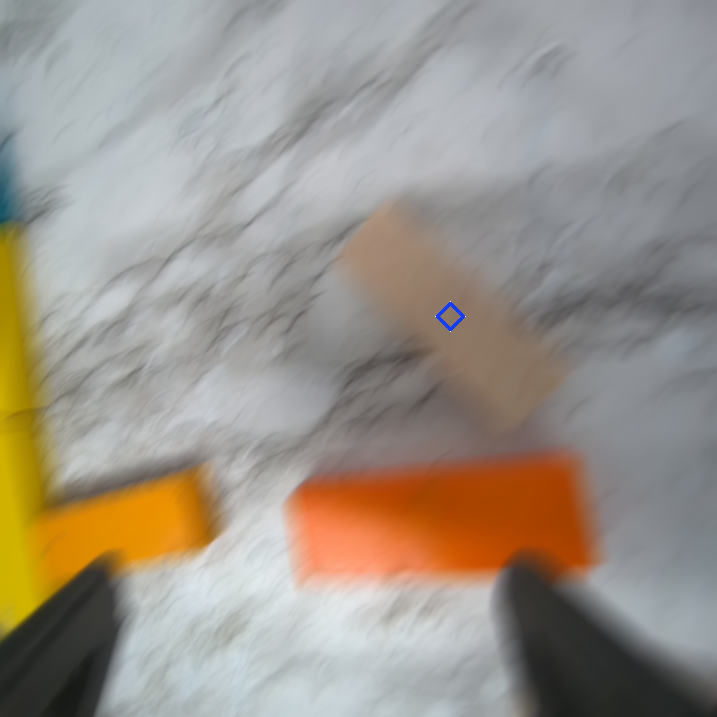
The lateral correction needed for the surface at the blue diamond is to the right.
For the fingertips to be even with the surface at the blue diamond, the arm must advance 5.5cm.
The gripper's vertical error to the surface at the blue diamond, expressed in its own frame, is 4.2cm up.
